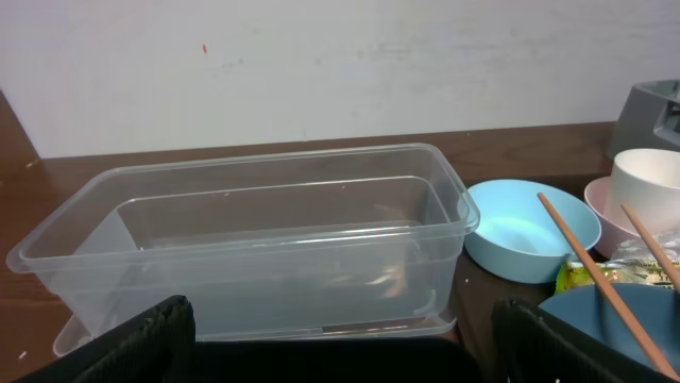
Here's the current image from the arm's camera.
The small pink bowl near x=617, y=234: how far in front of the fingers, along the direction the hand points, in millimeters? About 179 millimeters, forward only.
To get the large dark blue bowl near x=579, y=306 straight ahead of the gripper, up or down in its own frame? Shift down.
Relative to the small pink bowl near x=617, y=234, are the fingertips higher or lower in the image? The fingertips are lower in the image.
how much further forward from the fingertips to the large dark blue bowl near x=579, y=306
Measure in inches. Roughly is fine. About 4 inches.
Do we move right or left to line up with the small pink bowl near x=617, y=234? right
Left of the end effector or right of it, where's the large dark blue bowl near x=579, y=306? right
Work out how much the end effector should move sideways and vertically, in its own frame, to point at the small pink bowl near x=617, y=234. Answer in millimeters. You'd move 239 millimeters to the right and 91 millimeters down.
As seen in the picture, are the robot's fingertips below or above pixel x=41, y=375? The robot's fingertips appear above pixel x=41, y=375 in the picture.
